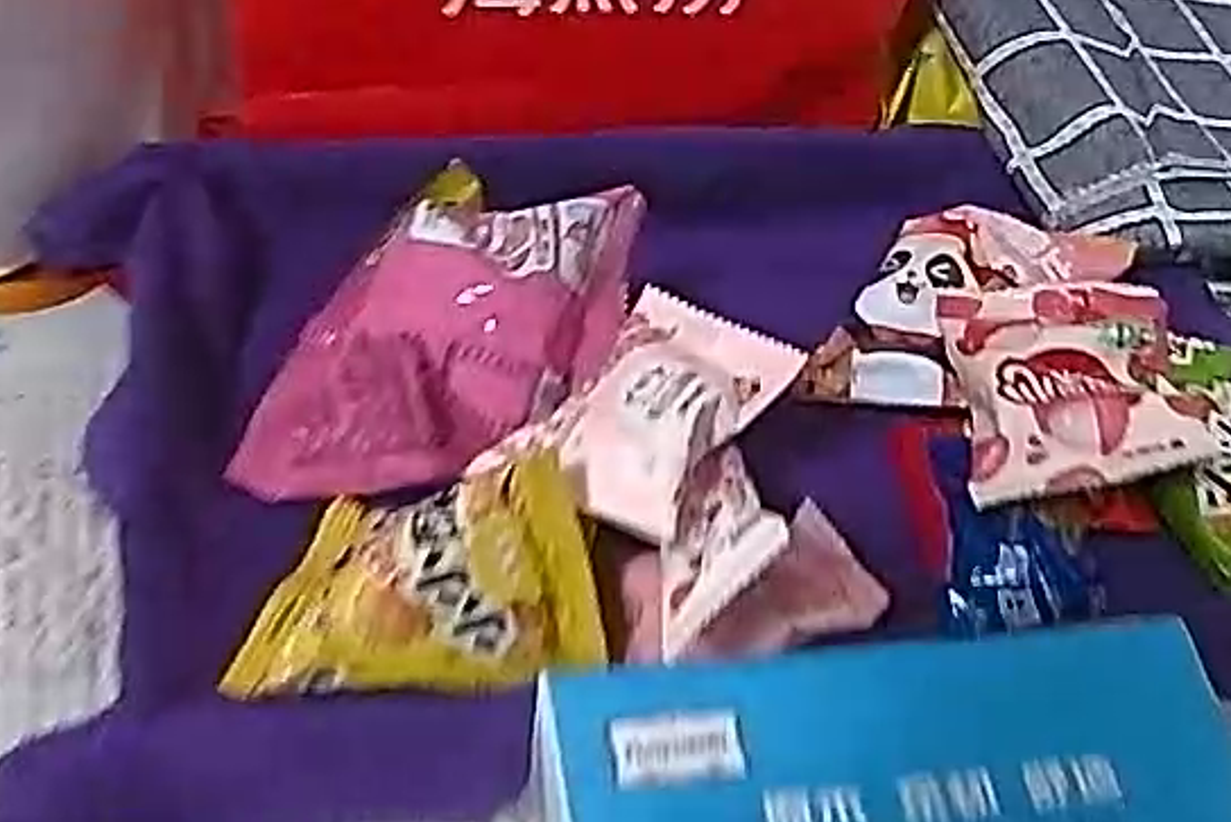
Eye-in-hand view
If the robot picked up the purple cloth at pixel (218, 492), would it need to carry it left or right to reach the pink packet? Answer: Right.
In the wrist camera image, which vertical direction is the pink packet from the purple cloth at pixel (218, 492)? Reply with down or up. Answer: Up.
